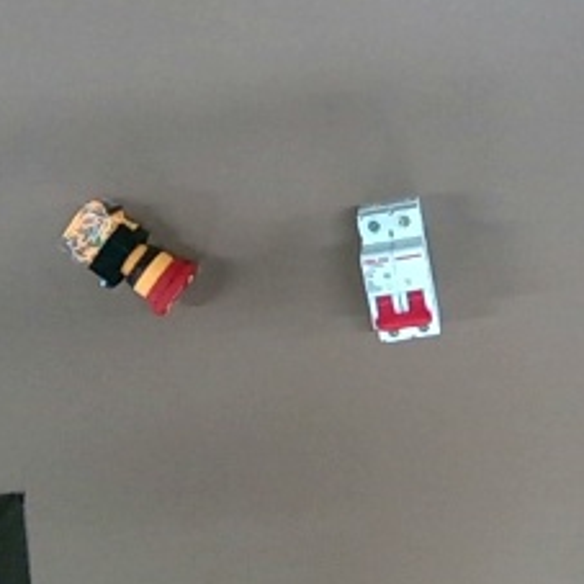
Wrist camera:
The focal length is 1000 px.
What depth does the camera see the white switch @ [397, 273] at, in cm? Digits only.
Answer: 55
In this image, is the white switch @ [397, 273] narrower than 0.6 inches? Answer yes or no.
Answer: no
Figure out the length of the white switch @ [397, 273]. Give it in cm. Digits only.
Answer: 8
